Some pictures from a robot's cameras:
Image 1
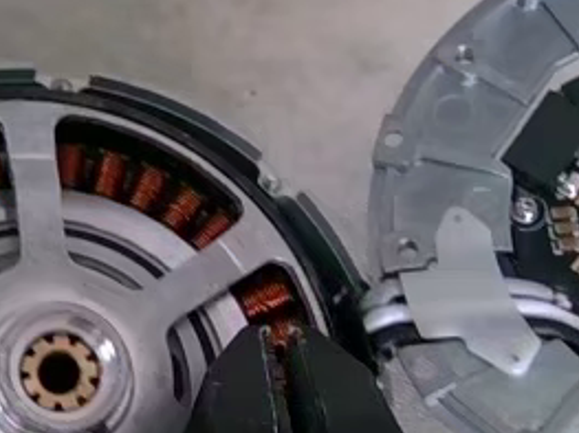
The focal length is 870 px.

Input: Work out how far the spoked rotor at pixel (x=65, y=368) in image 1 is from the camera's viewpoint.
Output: Roughly 97 mm.
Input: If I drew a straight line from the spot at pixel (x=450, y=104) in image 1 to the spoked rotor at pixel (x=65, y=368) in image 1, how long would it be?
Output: Roughly 67 mm.
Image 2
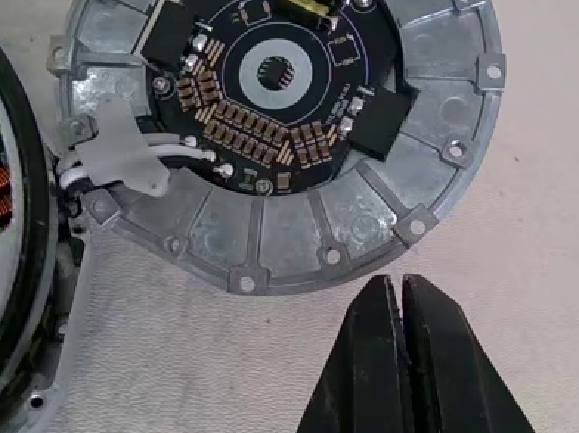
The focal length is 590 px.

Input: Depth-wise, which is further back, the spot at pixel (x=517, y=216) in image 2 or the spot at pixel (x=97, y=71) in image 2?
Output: The spot at pixel (x=517, y=216) in image 2.
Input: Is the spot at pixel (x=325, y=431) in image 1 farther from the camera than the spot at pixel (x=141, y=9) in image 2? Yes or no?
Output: No.
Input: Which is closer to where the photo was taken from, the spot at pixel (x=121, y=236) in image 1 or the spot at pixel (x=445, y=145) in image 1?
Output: The spot at pixel (x=121, y=236) in image 1.
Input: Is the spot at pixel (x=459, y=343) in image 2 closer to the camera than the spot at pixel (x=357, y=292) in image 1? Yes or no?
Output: Yes.
